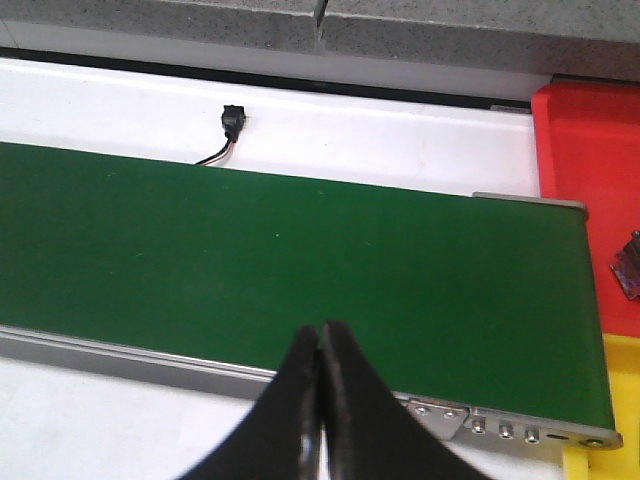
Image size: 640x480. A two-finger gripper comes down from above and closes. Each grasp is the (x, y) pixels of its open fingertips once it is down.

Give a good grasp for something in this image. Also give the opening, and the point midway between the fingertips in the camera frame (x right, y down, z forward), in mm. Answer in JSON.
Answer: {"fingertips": [[213, 117], [253, 131]], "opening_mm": 48, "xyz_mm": [-85, -106, 501]}

